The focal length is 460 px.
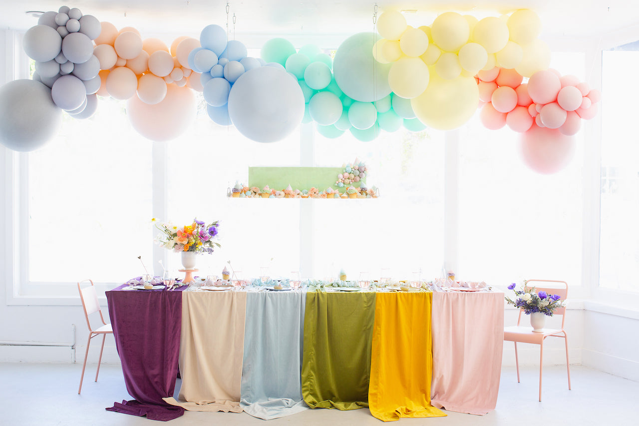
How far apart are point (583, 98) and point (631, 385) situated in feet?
7.96

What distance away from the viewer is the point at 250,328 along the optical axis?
3.41m

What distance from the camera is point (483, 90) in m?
3.59

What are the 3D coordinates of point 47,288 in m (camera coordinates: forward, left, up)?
(4.50, 2.66, -0.74)

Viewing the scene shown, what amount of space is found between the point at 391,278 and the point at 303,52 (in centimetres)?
198

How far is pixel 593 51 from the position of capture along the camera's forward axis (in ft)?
14.6

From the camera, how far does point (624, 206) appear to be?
14.0 ft

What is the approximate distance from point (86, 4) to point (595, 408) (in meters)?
4.96

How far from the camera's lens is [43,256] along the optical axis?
454 centimetres

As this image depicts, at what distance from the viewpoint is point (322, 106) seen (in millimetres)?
3471

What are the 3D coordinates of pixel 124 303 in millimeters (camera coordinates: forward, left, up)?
(3398, 1442, -670)

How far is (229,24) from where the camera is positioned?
421 cm

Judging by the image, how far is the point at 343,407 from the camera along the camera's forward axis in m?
3.27

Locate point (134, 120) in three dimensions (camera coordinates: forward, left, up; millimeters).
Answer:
(3695, 1484, 741)

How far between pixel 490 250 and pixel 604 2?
2.30 m

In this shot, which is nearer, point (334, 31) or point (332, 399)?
point (332, 399)

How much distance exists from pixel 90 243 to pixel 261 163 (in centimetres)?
188

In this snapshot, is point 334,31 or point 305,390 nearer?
point 305,390

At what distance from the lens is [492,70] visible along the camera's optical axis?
11.4 ft

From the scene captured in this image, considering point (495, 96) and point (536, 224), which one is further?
point (536, 224)

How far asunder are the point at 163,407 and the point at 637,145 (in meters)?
4.58
